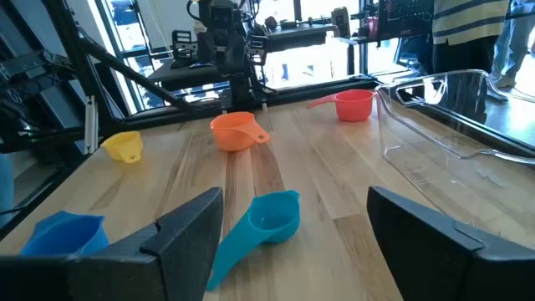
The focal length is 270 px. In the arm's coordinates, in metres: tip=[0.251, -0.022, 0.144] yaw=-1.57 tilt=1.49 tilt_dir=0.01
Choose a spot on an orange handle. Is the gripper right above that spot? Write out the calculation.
Orange handle: pixel (249, 129)
Where the gripper would land: below the image
Gap right in the image ≈ -0.067 m
Gap up in the image ≈ 0.382 m
Image right, in the arm's axes = (cos(yaw), sin(yaw)) = (cos(-1.57), sin(-1.57)) = (0.001, -1.000)
Image up, in the arm's axes = (-sin(yaw), cos(yaw)) = (1.000, 0.001)
Move = gap right × image right + gap up × image up = -0.067 × (0.001, -1.000) + 0.382 × (1.000, 0.001) = (0.382, 0.067) m
Target = tip + move = (0.251, -0.022) + (0.382, 0.067) = (0.633, 0.045) m
Distance to move = √(0.382² + 0.067²) = 0.388 m
Lined up (within 0.02 m)? 0.388 ≥ 0.02, so no
